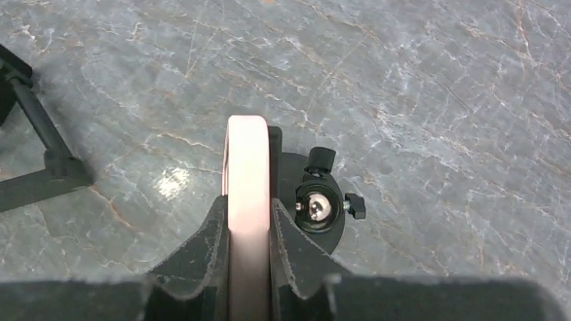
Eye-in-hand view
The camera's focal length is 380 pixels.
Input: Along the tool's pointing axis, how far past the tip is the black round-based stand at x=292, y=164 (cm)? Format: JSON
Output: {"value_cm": 13.9}
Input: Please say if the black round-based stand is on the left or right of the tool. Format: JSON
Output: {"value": "right"}
